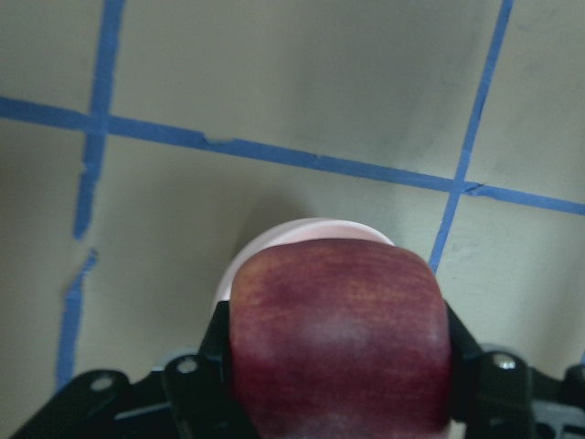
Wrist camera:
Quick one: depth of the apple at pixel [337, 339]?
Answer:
Close to 13.3 cm.
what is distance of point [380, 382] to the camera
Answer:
Approximately 12.5 cm.
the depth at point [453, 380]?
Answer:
I'd say 12.1 cm.
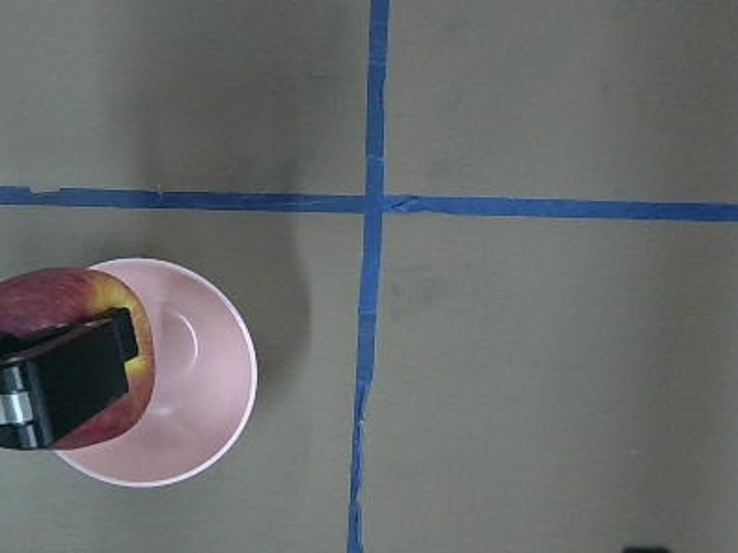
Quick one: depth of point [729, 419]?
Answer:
Close to 52.1 cm.
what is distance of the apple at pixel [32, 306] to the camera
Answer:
Approximately 32.8 cm.
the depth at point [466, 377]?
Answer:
I'd say 50.3 cm.
